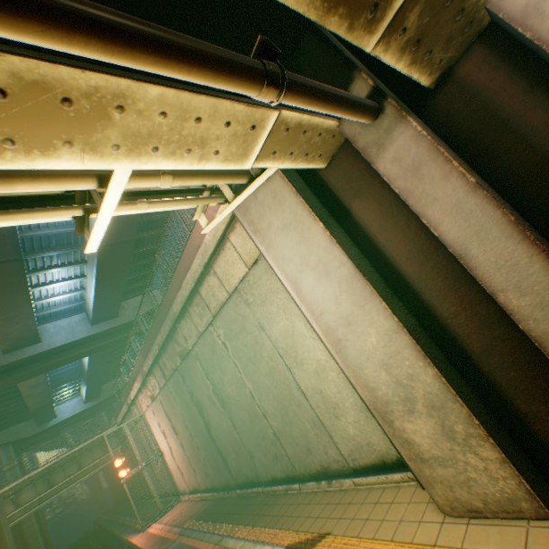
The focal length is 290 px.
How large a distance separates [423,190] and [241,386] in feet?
23.0

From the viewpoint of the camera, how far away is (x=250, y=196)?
4742mm

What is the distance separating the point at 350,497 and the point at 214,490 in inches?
334

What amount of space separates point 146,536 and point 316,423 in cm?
1188

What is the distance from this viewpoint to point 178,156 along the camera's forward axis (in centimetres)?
240

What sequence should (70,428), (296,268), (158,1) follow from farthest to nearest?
(70,428) → (296,268) → (158,1)

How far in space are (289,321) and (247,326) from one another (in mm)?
1528

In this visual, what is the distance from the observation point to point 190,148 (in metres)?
2.41

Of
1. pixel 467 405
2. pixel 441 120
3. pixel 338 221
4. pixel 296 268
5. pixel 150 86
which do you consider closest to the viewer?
pixel 150 86

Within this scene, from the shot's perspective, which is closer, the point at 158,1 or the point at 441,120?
the point at 158,1

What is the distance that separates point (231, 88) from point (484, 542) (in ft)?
16.3

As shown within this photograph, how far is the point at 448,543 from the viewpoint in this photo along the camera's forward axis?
3.33 m

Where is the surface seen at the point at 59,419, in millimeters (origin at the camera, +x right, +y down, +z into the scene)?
(-29486, 19817, 38930)

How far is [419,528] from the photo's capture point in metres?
3.78

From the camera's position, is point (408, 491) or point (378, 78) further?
point (408, 491)

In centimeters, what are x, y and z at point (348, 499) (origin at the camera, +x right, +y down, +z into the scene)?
(140, 426, 540)

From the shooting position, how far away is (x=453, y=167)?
2721 mm

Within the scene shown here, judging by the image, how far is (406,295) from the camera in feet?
12.2

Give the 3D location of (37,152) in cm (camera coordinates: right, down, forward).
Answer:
(-146, -76, 177)

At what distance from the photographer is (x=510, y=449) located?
3.13 metres

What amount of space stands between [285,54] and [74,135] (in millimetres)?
2852

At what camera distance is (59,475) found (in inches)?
830

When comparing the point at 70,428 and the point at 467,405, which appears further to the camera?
the point at 70,428
